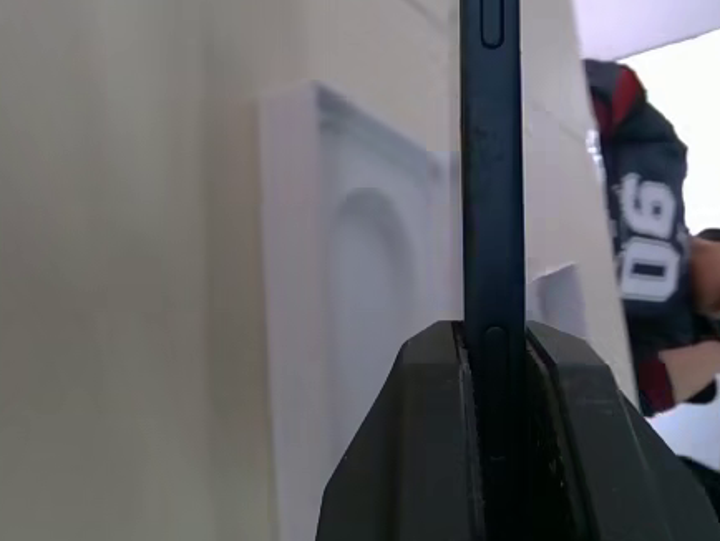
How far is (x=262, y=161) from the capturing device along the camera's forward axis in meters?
0.206

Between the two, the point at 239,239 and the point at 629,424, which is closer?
the point at 629,424

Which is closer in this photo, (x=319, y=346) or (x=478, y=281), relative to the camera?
(x=478, y=281)

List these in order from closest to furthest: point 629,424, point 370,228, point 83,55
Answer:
point 629,424 → point 83,55 → point 370,228

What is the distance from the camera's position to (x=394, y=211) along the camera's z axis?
0.257 meters

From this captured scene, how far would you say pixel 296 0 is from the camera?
9.43 inches

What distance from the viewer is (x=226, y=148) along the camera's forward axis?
0.637 feet

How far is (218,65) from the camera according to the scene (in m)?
0.197

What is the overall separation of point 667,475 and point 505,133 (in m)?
0.046

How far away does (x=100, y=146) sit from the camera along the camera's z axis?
157 millimetres

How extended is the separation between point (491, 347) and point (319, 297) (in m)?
0.117

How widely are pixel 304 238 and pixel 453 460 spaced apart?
142 millimetres

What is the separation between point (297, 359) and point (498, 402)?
114 mm

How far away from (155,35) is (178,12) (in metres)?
0.014

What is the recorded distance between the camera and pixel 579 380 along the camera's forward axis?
0.072 metres

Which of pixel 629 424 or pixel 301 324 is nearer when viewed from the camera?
pixel 629 424

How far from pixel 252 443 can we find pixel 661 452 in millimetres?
133

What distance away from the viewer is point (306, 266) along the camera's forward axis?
19.7cm

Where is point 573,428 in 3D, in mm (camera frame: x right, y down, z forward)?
(22, 16, 64)

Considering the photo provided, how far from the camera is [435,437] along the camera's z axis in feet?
0.215

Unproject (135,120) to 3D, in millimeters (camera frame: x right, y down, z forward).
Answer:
(-55, -37, 168)

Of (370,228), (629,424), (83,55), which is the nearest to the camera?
(629,424)

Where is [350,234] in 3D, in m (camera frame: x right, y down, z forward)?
(-0.003, -0.012, 0.229)
